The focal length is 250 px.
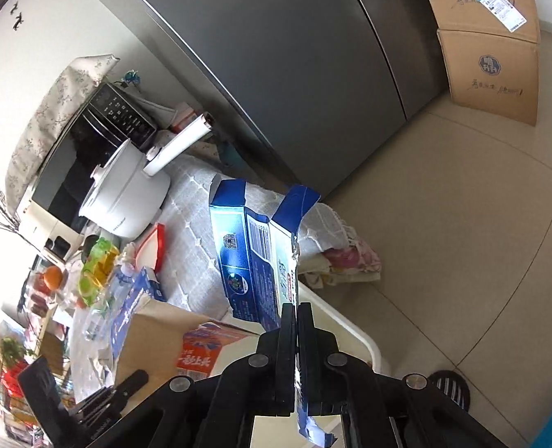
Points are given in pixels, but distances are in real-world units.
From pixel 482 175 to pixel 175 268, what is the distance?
0.74 m

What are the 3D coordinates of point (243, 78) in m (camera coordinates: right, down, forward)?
(-0.068, -0.284, 0.429)

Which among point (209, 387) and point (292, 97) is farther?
point (292, 97)

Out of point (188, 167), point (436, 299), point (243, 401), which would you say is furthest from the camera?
point (188, 167)

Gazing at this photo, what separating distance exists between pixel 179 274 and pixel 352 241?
12.07 inches

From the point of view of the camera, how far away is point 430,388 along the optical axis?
54mm

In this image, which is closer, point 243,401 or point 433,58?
point 243,401

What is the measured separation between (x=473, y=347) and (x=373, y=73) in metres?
0.68

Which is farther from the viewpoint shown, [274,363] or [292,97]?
[292,97]

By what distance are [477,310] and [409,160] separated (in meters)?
0.46

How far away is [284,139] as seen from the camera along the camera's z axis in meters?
0.54

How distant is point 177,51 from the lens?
1.450 ft

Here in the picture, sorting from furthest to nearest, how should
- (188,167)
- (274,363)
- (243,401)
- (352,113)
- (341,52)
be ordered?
(188,167) > (352,113) > (341,52) > (274,363) > (243,401)

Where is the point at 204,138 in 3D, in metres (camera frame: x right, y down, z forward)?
(-0.242, -0.290, 0.800)

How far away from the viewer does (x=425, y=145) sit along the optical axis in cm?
63.6

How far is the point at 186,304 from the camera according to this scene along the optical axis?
34.0cm

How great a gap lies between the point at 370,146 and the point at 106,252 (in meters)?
0.77

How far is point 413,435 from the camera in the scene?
0.136 ft

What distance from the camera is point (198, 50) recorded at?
14.41 inches

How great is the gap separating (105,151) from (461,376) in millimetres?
1052

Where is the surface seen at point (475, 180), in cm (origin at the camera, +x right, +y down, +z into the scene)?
(50.1, -12.4, 49.2)

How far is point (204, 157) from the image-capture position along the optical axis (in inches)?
29.98

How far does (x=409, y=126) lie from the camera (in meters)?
0.71
